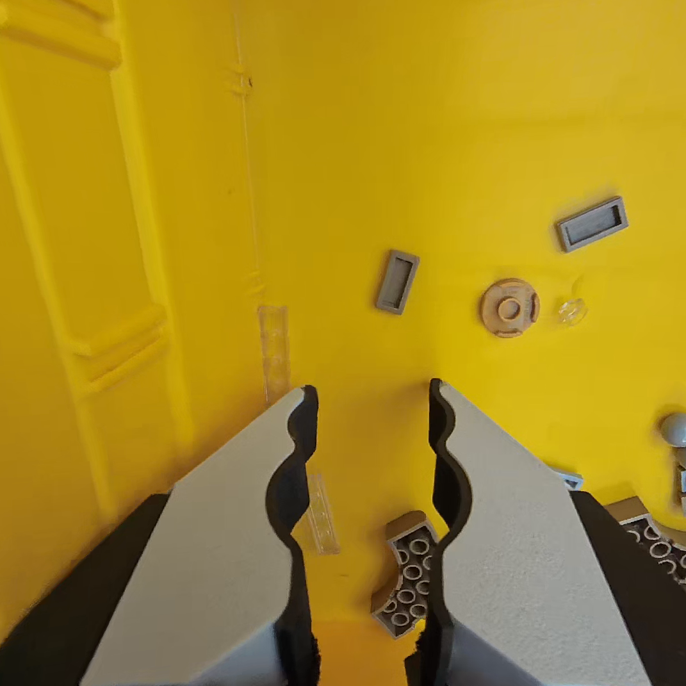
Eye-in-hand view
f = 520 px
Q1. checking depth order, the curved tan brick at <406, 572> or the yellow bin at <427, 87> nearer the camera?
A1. The yellow bin

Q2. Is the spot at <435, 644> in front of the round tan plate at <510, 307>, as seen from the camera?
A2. Yes

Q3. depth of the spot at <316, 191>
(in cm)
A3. 14.3 centimetres

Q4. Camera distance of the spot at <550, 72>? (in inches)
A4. 5.1 inches

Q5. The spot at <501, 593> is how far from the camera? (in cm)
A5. 6.8 centimetres

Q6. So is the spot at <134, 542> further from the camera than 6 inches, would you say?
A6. No

